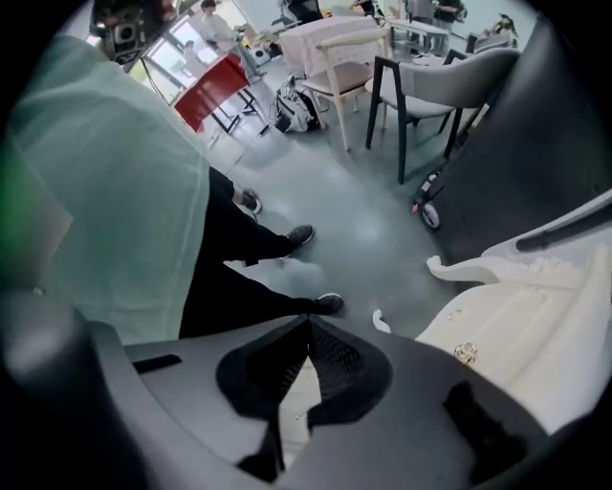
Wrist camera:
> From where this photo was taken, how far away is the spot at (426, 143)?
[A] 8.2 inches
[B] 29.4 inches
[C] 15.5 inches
B
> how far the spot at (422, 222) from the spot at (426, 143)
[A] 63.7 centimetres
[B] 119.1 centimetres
A
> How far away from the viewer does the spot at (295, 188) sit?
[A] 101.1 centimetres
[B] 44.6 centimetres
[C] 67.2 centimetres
A
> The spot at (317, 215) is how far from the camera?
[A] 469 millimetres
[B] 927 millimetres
B
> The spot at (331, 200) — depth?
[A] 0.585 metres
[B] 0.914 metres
B
